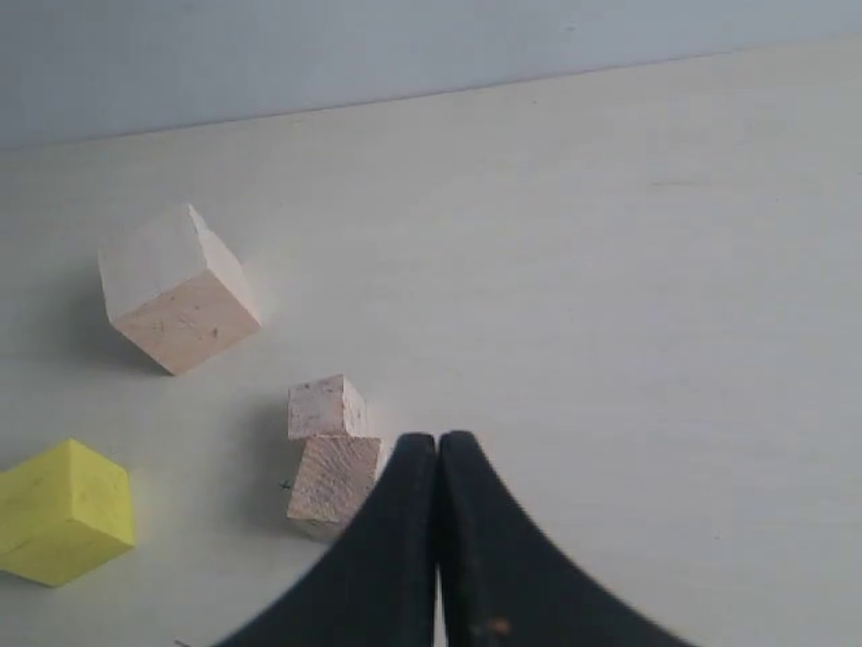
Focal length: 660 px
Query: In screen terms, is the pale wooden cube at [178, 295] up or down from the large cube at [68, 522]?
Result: up
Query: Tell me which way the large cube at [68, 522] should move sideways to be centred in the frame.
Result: right
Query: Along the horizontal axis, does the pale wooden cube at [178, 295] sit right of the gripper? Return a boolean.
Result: False
